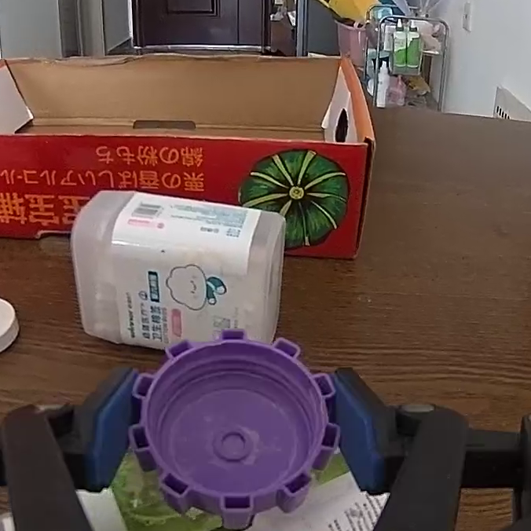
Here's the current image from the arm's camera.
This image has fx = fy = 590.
required jaw opening for the purple cap at x=235, y=429: 4.6 centimeters.
can see the red box: YES.
